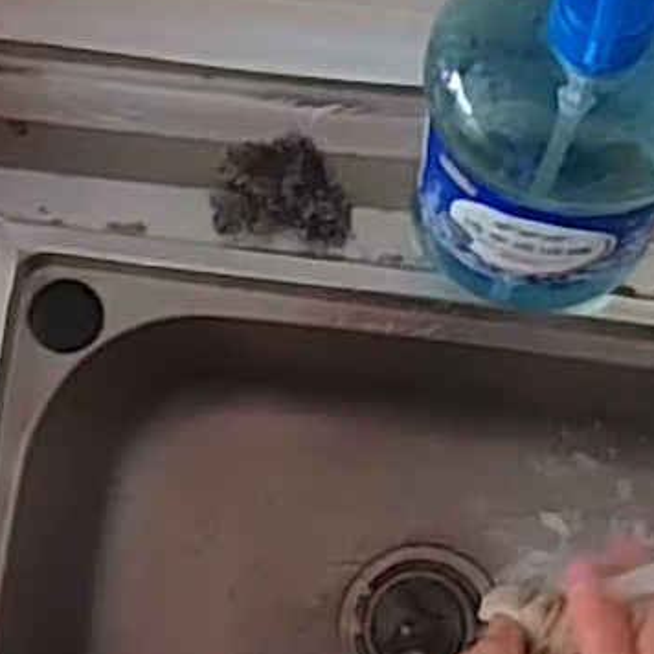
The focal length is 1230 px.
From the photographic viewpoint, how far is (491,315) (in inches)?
25.80

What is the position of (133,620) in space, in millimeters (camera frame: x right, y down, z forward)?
(-125, 189, 779)

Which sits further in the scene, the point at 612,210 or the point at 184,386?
the point at 184,386

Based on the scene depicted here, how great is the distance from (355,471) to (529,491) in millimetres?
114

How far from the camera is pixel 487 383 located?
0.796 m

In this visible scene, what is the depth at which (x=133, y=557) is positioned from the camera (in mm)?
782

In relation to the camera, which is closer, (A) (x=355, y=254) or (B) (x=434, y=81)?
(B) (x=434, y=81)

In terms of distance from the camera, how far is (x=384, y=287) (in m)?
0.649

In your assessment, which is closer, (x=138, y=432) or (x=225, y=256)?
(x=225, y=256)

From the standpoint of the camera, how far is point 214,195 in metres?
0.647

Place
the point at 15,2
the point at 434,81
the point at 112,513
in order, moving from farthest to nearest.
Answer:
the point at 112,513
the point at 15,2
the point at 434,81

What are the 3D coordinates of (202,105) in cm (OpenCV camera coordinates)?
(-6.6, -11.6, 67.0)

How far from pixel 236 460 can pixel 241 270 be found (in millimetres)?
183

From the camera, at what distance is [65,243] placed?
0.661m

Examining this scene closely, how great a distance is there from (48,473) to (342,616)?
213mm

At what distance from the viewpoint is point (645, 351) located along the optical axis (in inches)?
26.12

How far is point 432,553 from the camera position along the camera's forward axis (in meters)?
0.805

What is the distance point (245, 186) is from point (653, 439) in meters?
0.313

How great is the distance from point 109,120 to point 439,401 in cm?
27.6

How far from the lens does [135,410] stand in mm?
783

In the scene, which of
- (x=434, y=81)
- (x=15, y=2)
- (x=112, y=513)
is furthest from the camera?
(x=112, y=513)

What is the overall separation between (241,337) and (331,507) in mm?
127

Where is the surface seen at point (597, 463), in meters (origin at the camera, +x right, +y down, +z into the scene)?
(0.172, 0.087, 0.781)
